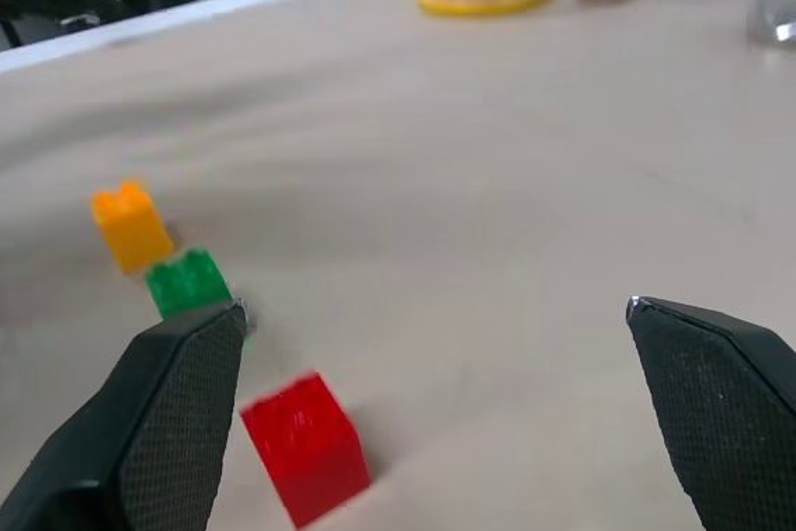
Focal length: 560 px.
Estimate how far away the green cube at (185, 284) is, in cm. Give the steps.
Physical span ≈ 3.1 cm
Edge pixels: (153, 299), (218, 270)
Span in pixels = √((218 - 153)² + (299 - 270)²) = 71 px
Distance = focal length · physical span / span in pixels = 560 · 3.1 / 71 = 24.5 cm
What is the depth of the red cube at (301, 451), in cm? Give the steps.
Physical span ≈ 2.9 cm
Edge pixels: (267, 471), (353, 424)
Span in pixels = √((353 - 267)² + (471 - 424)²) = 98 px
Distance = focal length · physical span / span in pixels = 560 · 2.9 / 98 = 16.6 cm
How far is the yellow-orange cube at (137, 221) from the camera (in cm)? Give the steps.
Physical span ≈ 3.0 cm
Edge pixels: (105, 238), (157, 212)
Span in pixels = √((157 - 105)² + (238 - 212)²) = 58 px
Distance = focal length · physical span / span in pixels = 560 · 3.0 / 58 = 29.0 cm
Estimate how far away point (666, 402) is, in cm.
8.9
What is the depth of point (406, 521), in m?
0.184
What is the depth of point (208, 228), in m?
0.340
